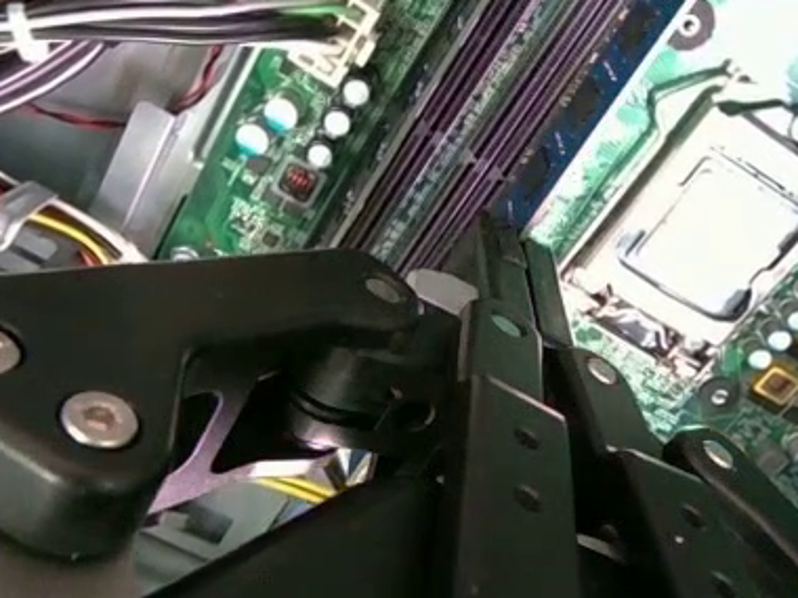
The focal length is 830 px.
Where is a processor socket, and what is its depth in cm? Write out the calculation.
Location: (727, 206)
Opposite edges: (647, 316), (778, 134)
Size in the image = sqrt((778 - 647)**2 + (316 - 134)**2) = 224 px
Physical size ~ 5.6 cm
Depth = focal length * physical size / size in the image = 830 * 5.6 / 224 = 20.8 cm
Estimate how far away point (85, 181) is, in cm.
22.7
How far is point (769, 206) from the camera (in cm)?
20.6
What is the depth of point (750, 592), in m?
0.085
